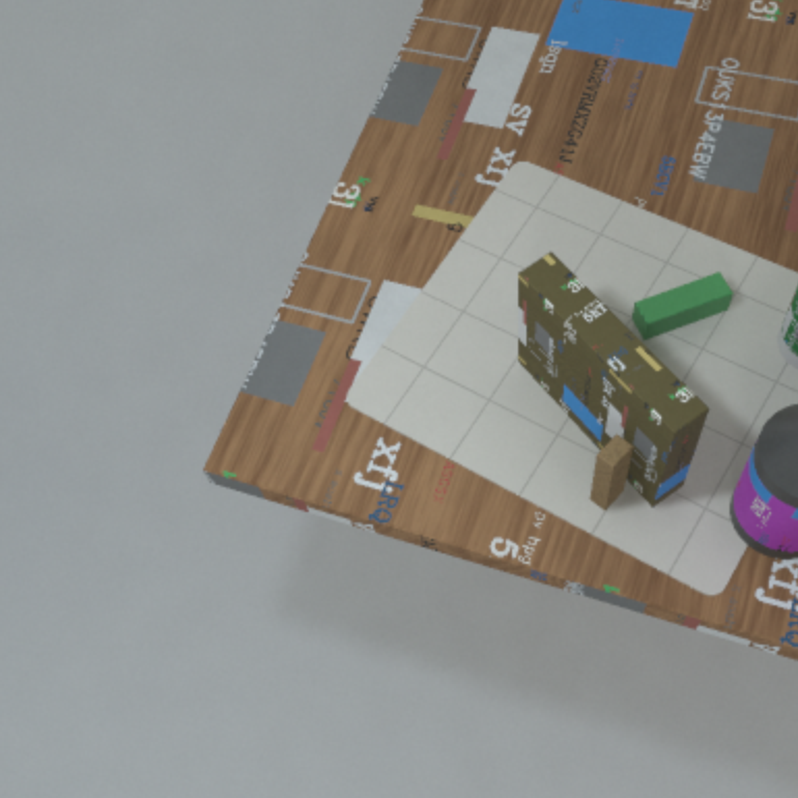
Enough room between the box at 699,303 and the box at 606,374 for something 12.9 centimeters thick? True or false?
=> false
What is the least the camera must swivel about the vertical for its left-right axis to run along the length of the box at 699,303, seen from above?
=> 20°
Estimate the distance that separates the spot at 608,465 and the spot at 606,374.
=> 6.0 centimeters
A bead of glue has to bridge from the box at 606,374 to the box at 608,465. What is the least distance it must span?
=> 0.8 centimeters
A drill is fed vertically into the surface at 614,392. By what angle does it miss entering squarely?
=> 90°
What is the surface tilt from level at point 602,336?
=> 1°
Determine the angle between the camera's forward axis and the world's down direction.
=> 29°
